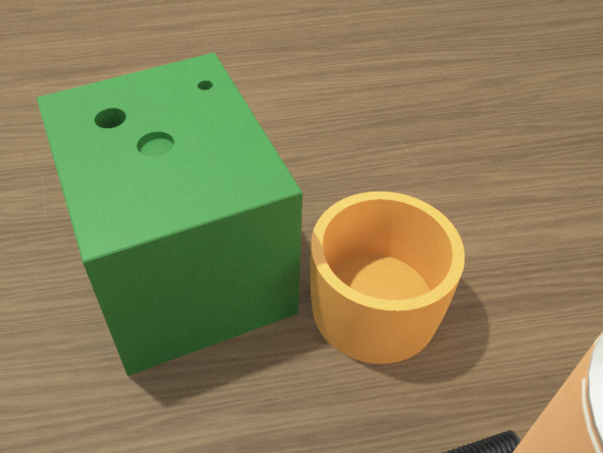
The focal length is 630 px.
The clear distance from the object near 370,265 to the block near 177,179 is 4 mm.
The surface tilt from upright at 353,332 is 3 degrees.
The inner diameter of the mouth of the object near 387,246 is 49 mm.
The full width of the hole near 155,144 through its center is 14 mm.
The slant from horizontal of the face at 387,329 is 89 degrees.
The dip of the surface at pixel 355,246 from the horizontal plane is 86 degrees.
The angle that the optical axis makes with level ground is 50 degrees.
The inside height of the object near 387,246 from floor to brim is 34 mm.
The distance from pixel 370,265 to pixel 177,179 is 102 mm.
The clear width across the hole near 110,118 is 12 mm.
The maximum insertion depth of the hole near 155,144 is 3 mm.
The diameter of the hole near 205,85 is 6 mm.
